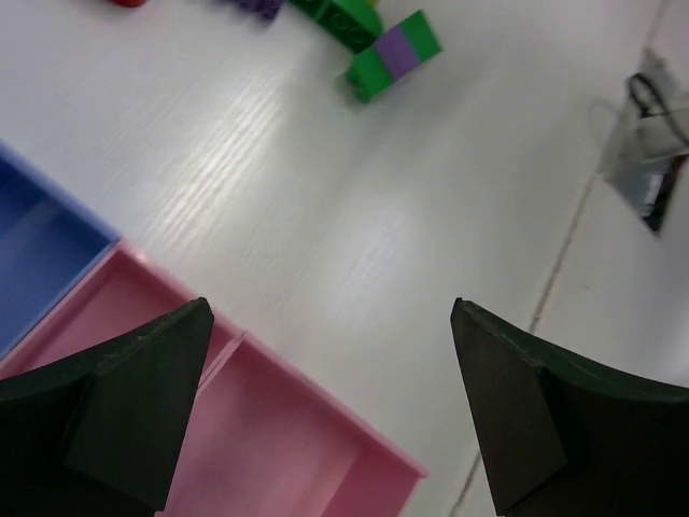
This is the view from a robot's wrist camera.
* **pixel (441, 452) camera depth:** 353 mm.
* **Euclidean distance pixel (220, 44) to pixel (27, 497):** 297 mm.
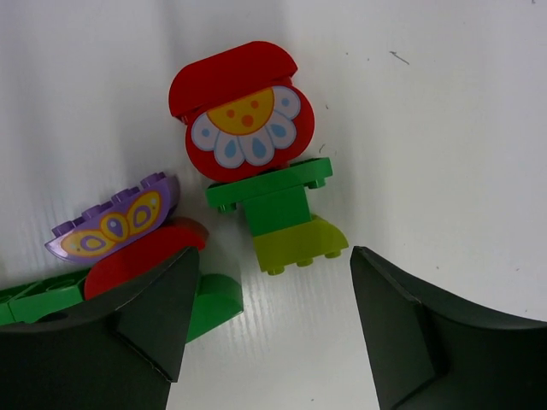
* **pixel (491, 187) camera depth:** 217 mm.
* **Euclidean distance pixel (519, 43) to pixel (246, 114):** 181 mm.
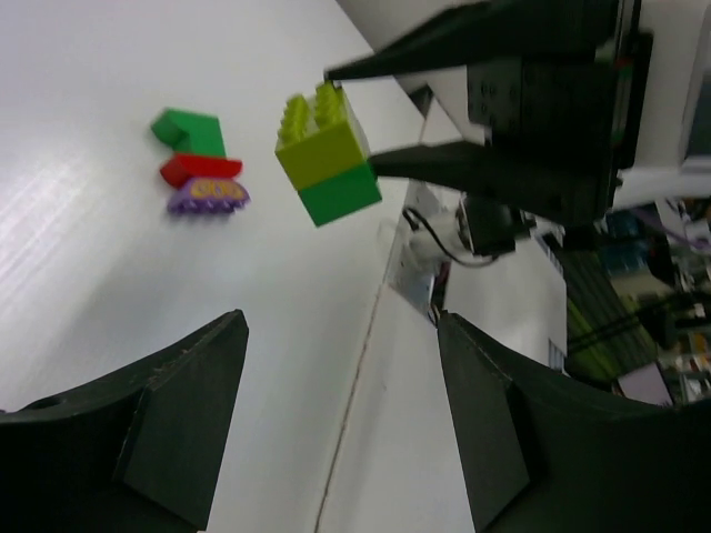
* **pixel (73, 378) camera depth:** 287 mm.
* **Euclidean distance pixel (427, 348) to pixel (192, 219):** 350 mm.
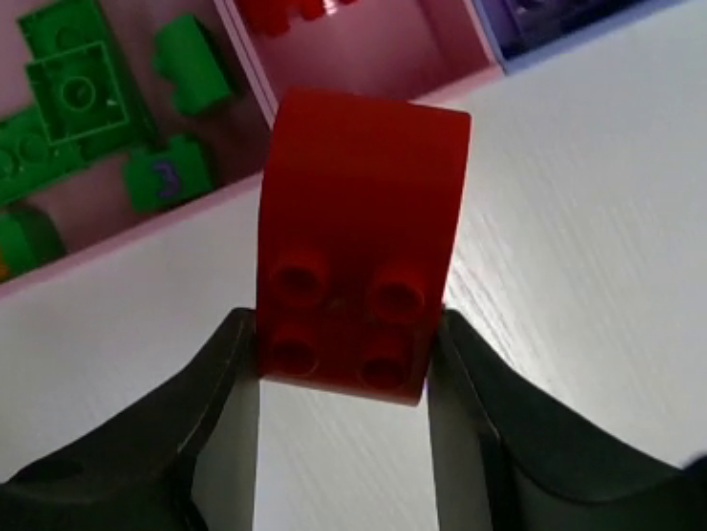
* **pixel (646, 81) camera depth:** 313 mm.
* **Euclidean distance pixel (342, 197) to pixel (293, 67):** 199 mm.
